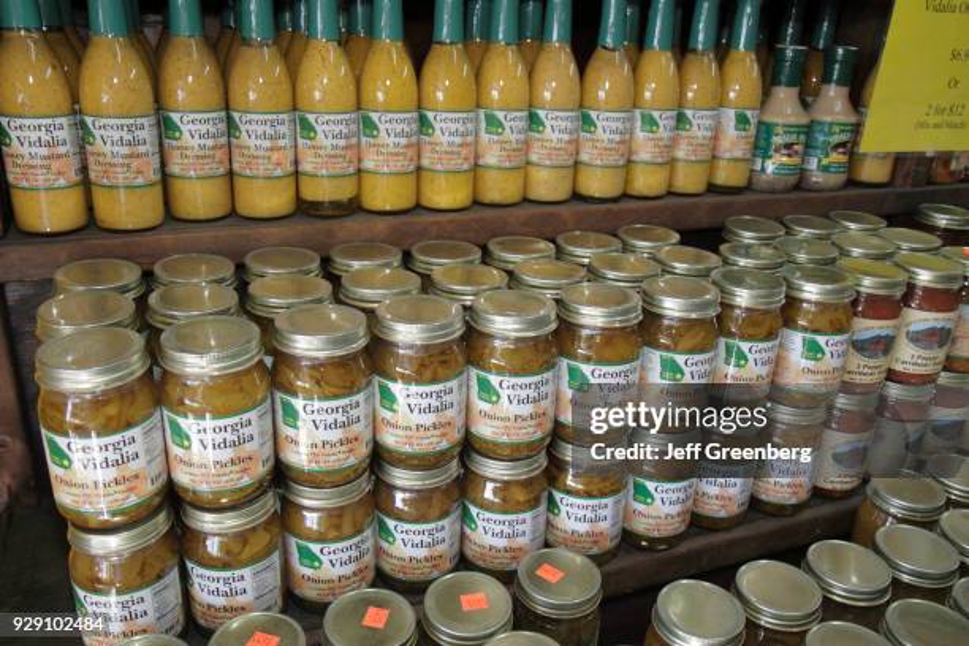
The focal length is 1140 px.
From where this photo was taken, how far away is the jar label at column 108, row 467? A rough figure will do. -> 78 cm.
the glass bottle of dressing at column 832, row 124 vs the clear glass jar at column 100, row 428, which is further away -> The glass bottle of dressing.
What's farther from the viewpoint: the gold metal jar lid at column 91, row 360 or pixel column 920, row 68? -> Pixel column 920, row 68.
